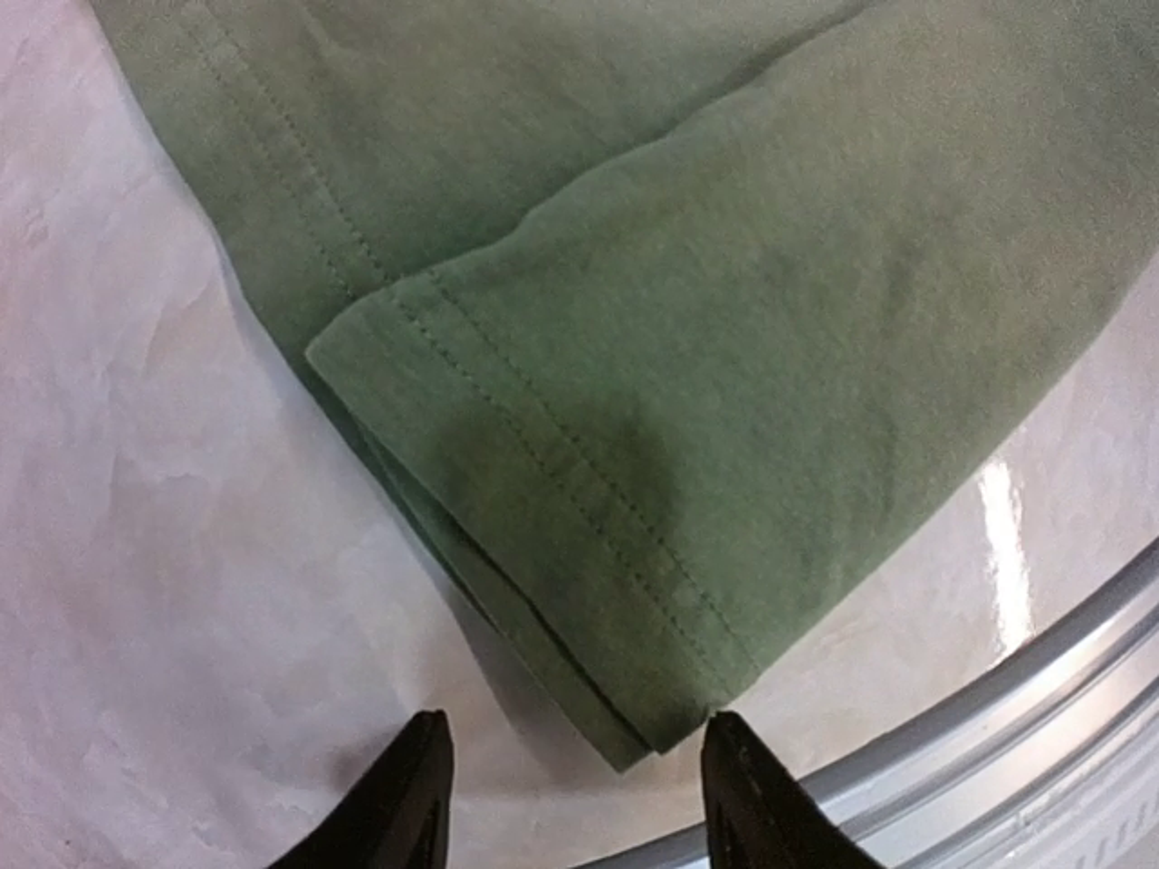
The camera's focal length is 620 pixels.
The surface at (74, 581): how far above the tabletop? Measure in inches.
Its height is 0.0 inches.

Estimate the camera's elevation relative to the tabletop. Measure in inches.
The camera is at 4.0 inches.

